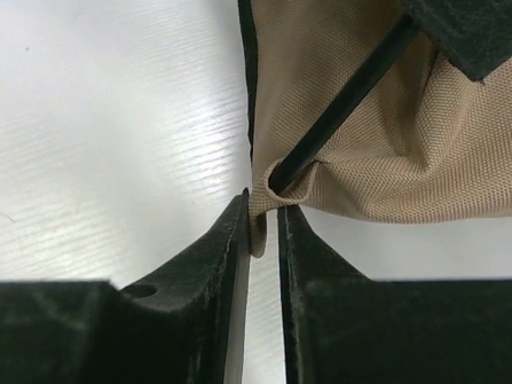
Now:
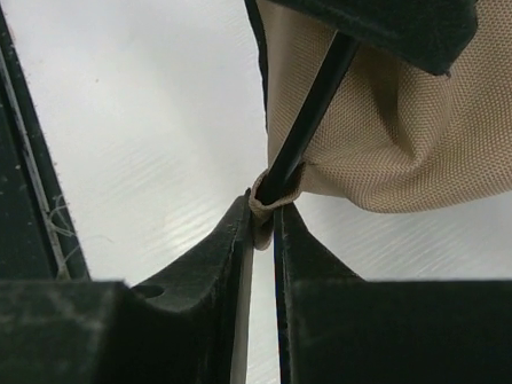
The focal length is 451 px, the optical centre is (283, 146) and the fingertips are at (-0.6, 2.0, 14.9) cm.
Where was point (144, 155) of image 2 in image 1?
[69, 136]
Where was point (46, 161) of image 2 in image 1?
out of view
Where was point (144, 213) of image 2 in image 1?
[58, 197]
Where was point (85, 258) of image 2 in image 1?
out of view
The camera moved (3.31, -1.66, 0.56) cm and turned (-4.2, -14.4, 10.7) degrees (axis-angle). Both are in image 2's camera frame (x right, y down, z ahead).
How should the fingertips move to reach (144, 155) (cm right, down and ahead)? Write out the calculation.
Match in image 1: (69, 136)
Lens distortion: small
Without the rotation = (69, 136) rotated by (4.2, 14.4, -10.7) degrees = (193, 132)
Parallax in x = 193 - 144 = 49 px
Pixels from centre = 193 - 283 = -90 px
Depth = (focal length * move right - pixels from centre * move ahead) / parallax = (451 * 3.31 - (-90) * 0.56) / 49 = (1492.81 - (-50.4)) / 49 = 1543.21 / 49 = 31.5 cm
Right of the camera = (x - centre x) * depth / focal length = (144 - 283) * 31.5 / 451 = -9.7 cm
Down from the camera = (y - centre y) * depth / focal length = (155 - 146) * 31.5 / 451 = 0.6 cm
Offset = (right, down, depth) - fingertips = (-9.7, 0.6, 31.5) - (-0.6, 2.0, 14.9) = (-9.1, -1.4, 16.6) cm
Would closing now pinch that exact spot? no
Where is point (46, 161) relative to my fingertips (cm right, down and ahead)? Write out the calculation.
Match in image 1: out of view, so can't triangulate
Depth by eye ~ 33.5 cm
Right of the camera ~ -17.8 cm
Down from the camera ~ 1.1 cm
Offset = (right, down, depth) - fingertips = (-17.8, 1.1, 33.5) - (-0.6, 2.0, 14.9) = (-17.2, -0.9, 18.6) cm
Would closing now pinch that exact spot? no
